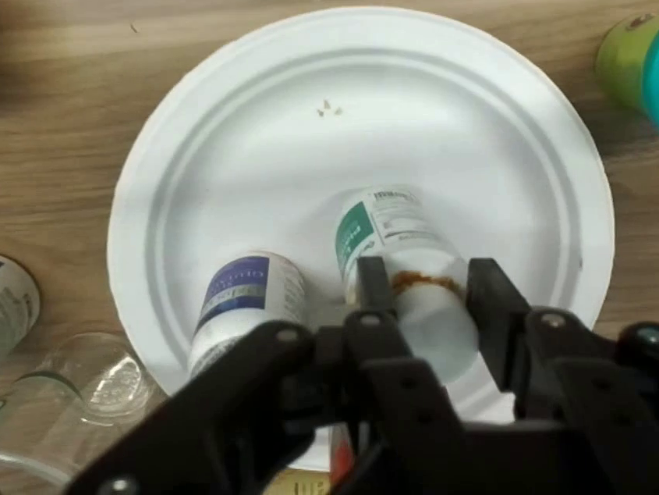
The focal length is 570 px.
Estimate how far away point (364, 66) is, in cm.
22.9
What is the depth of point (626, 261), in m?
0.272
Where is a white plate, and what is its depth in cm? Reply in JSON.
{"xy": [370, 144], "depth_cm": 25.0}
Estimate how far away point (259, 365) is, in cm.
10.9
